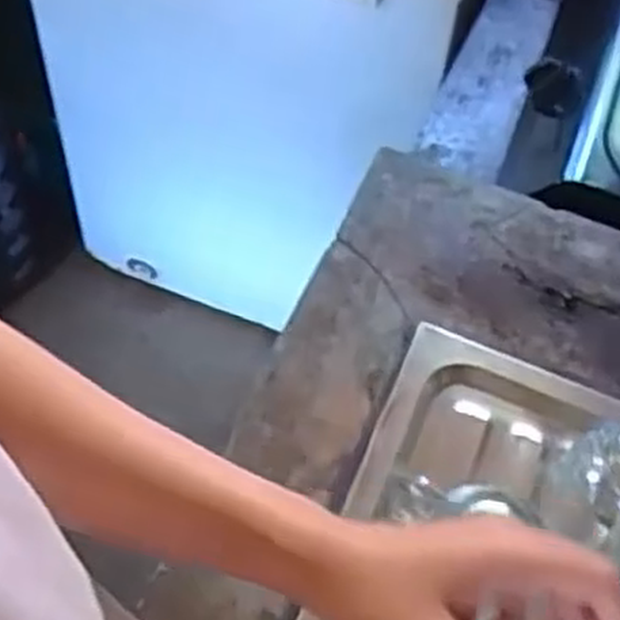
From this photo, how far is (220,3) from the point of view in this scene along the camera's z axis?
1.121 m

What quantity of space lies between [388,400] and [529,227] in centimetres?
18.7

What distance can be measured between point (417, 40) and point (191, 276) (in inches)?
27.15

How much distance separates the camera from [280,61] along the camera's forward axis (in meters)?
1.153

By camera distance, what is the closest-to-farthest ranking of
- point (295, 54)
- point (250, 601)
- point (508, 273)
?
1. point (250, 601)
2. point (508, 273)
3. point (295, 54)

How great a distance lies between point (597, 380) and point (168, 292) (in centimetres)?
113.9

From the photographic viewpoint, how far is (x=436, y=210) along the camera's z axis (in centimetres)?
70.7

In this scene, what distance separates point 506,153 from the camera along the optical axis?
2.935ft

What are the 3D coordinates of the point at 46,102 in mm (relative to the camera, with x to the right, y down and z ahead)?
(-420, -332, 1490)

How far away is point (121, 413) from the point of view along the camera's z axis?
0.432 m

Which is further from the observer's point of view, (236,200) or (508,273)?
(236,200)

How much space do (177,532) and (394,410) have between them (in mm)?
232

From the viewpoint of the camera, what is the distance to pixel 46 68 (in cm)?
139.1

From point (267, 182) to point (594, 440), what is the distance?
862 millimetres

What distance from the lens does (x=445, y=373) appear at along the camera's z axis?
62.3 cm

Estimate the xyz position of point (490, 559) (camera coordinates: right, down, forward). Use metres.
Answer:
(0.072, 0.099, 0.390)

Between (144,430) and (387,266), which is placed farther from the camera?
(387,266)

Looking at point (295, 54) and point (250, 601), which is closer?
point (250, 601)

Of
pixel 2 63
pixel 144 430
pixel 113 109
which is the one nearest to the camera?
pixel 144 430

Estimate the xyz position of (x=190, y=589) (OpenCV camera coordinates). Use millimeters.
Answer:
(-66, 153, 536)

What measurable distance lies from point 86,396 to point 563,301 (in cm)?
37.6

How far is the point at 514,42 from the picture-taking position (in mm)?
991

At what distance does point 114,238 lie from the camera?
5.334ft
